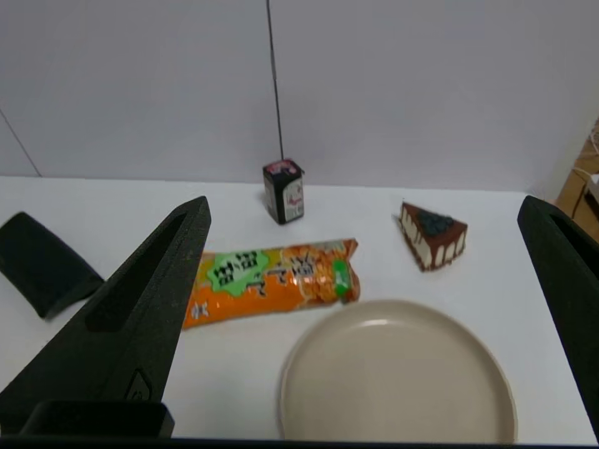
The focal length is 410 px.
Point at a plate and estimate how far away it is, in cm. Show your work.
Pixel: (392, 379)
Opposite edges: (284, 369), (501, 372)
Size in pixels = sqrt((501 - 284)^2 + (372 - 369)^2) = 217 px
True size ≈ 20.5 cm
Depth = focal length * true size / size in pixels = 410 * 20.5 / 217 = 38.7 cm
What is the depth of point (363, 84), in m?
0.53
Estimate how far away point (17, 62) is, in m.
0.53
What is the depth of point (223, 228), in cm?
57.3
